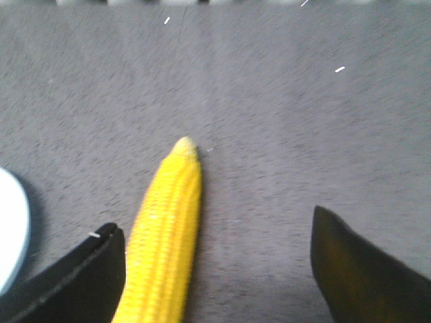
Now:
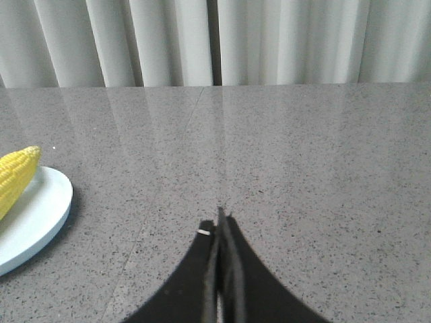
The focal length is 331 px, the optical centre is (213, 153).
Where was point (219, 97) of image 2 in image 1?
[209, 25]
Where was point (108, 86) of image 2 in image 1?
[61, 3]
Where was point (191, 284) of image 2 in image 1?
on the gripper
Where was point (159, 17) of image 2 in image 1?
out of view
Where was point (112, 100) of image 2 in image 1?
[69, 28]
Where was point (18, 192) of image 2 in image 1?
out of view
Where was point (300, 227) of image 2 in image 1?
hidden
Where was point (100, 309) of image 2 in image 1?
out of view
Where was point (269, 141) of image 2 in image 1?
[275, 108]
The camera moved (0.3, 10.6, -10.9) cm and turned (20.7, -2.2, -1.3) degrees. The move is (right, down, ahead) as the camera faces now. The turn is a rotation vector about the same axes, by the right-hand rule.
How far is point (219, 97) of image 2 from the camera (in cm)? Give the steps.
Same point in image 1: (209, 25)
Lens distortion: small
Without the rotation = (209, 25) rotated by (-20.7, 2.2, 1.3) degrees = (223, 151)
Disparity in y = 151 − 97 = 54 px
Pixels from centre = 151 − 153 = -2 px
Depth = (focal length × move down − pixels from centre × move ahead) / disparity = (331 × 10.6 − (-2) × (-10.9)) / 54 = (3508.6 − 21.8) / 54 = 3486.8 / 54 = 64.6 cm
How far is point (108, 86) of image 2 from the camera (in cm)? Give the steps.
Same point in image 1: (61, 3)
Lens distortion: small
Without the rotation = (61, 3) rotated by (-20.7, 2.2, 1.3) degrees = (91, 130)
Disparity in y = 130 − 86 = 44 px
Pixels from centre = 130 − 153 = -23 px
Depth = (focal length × move down − pixels from centre × move ahead) / disparity = (331 × 10.6 − (-23) × (-10.9)) / 44 = (3508.6 − 250.7) / 44 = 3257.9 / 44 = 74.0 cm
